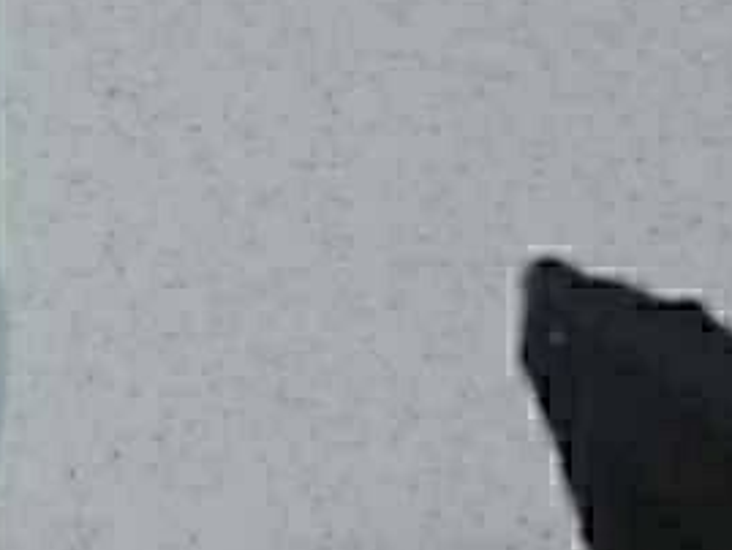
What distance separates the spot at [238, 377] from the camera? Roughly is fine.
0.46 m

What's the z-distance of the spot at [23, 507] from the camera? Roughly is fine.
0.43 m

What's the distance to the spot at [512, 164] from the camera position? Roughly is fine.
0.50 m

What's the camera depth reading for the spot at [251, 306]? Roughly is fine.
0.47 m

Length of the straight line joining the spot at [251, 306] and the spot at [284, 317]? Roughly is fine.
0.01 m

From the viewpoint of this shot, is the spot at [597, 235] under 0.22 m away?
no

What's the distance to the spot at [284, 317] from the camera position? Roughly is fine.
0.47 m

